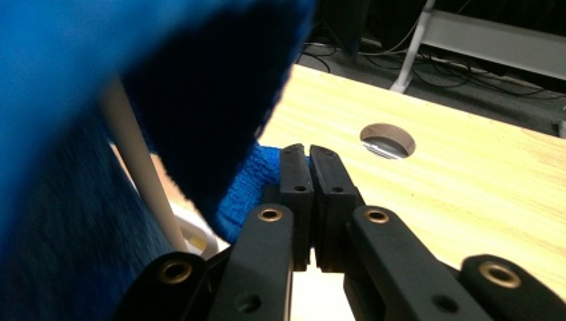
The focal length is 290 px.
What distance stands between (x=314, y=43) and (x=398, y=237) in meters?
1.939

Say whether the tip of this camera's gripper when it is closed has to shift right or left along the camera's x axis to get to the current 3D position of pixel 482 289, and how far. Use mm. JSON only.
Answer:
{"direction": "right", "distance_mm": 27}

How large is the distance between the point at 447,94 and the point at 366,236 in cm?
165.4

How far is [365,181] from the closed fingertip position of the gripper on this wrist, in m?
0.132

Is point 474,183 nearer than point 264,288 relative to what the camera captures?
No

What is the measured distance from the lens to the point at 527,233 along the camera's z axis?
20.1 cm

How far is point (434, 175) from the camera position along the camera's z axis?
23.6 centimetres

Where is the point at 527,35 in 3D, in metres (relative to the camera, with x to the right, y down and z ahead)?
(0.955, -0.485, 1.122)

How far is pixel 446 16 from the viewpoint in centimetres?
122.4

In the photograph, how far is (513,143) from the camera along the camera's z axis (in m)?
0.265

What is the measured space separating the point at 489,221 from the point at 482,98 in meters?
1.537

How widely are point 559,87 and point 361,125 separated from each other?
1.812 meters

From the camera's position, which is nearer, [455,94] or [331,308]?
[331,308]

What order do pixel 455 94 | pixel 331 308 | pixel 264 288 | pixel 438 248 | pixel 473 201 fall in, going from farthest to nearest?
pixel 455 94 > pixel 473 201 > pixel 438 248 > pixel 331 308 > pixel 264 288

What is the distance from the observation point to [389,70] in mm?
1612

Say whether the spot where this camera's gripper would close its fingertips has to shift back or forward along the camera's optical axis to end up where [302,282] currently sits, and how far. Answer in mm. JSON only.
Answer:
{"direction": "forward", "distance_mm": 62}

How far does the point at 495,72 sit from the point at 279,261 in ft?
6.492

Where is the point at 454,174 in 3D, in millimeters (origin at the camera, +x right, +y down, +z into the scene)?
(141, 12, 237)

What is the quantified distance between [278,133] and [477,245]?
17.5cm

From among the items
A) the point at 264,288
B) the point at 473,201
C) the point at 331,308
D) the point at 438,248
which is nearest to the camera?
the point at 264,288

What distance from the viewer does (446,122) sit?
285 mm

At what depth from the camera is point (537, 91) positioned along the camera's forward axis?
58.32 inches

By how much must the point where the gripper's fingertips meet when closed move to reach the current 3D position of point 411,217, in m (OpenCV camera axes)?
(0.084, 0.034, 0.095)

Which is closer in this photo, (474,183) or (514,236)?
(514,236)

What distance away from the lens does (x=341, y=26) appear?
5.039 feet

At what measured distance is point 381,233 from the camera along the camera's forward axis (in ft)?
0.209

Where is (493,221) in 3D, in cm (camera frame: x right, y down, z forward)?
(15.1, 4.4, 20.7)
